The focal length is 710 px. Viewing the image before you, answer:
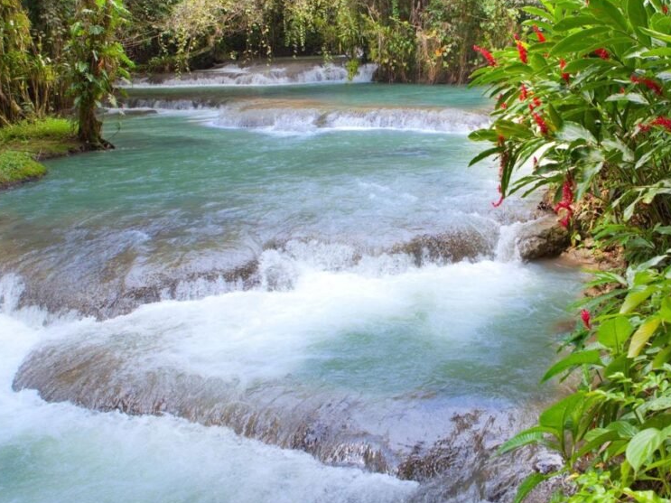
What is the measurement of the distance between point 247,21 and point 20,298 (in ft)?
46.8

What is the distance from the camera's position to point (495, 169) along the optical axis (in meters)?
10.8

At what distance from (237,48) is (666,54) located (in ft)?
92.4

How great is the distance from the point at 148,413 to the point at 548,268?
14.1ft

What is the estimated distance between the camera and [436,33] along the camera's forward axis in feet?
72.4

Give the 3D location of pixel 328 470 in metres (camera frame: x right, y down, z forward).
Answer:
(-0.04, 1.31, 4.25)

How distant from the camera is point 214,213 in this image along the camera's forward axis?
8261 mm

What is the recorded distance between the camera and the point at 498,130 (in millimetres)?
2854

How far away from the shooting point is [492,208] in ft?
27.0

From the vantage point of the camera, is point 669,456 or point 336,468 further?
point 336,468

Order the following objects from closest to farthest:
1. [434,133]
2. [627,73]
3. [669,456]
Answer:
1. [669,456]
2. [627,73]
3. [434,133]

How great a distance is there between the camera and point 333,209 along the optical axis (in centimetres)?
831

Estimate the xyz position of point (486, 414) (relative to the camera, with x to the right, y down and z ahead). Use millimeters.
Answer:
(931, 1010, 4396)

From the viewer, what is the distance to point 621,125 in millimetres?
3022

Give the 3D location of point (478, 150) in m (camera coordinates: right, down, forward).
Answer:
(2.37, -1.68, 11.81)

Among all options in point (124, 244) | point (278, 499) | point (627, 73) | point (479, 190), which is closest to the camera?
point (627, 73)

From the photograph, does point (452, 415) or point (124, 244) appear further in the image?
point (124, 244)

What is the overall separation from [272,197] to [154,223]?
164cm

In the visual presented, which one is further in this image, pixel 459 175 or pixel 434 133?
pixel 434 133

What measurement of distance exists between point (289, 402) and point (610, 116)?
274cm

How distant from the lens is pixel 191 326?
5.98 metres

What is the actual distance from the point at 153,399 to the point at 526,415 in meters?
2.53

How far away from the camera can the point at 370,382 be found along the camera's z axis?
16.1ft
